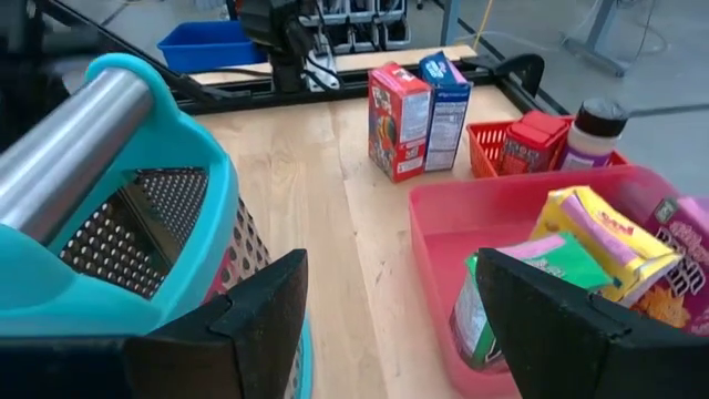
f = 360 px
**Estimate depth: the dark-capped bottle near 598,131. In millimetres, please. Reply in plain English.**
The depth is 355 mm.

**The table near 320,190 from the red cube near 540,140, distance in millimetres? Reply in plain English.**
About 256 mm, straight-line.

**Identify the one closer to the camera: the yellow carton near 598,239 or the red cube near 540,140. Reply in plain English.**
The yellow carton is closer to the camera.

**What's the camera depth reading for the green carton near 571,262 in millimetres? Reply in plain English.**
About 215 mm from the camera.

